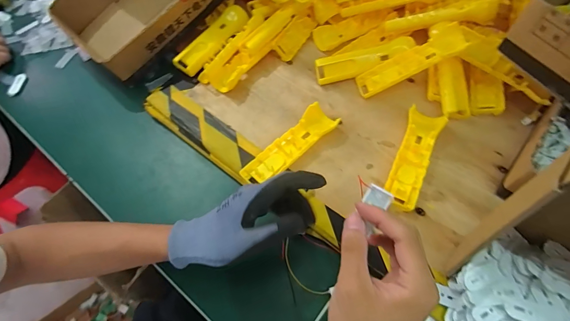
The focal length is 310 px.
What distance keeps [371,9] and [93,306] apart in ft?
4.03

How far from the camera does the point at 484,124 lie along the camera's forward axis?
0.47 metres

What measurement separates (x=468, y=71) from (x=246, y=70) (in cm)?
36.6

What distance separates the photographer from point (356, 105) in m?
0.52

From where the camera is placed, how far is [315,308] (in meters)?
0.37

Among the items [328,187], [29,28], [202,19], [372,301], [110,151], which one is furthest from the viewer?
[29,28]

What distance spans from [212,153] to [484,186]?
385mm

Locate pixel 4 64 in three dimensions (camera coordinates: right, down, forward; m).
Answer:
(-0.543, -0.186, 0.609)

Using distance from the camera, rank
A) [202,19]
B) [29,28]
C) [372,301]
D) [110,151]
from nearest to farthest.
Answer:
[372,301] < [110,151] < [202,19] < [29,28]

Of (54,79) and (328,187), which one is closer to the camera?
(328,187)

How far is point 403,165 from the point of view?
0.43m

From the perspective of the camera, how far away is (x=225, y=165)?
46.1cm

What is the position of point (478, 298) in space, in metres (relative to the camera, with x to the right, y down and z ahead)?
(0.192, 0.137, 0.312)

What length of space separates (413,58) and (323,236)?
31.0cm

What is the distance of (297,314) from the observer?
0.37 meters

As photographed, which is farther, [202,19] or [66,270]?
[202,19]

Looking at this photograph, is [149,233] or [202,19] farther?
[202,19]

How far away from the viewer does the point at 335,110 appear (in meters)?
0.51

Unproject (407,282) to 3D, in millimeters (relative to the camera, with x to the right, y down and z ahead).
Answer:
(89, 89, 230)

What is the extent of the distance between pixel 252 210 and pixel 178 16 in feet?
1.30

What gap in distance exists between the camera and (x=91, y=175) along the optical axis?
49.5cm

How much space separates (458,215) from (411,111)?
159 mm

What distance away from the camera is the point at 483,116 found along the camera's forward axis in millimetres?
480
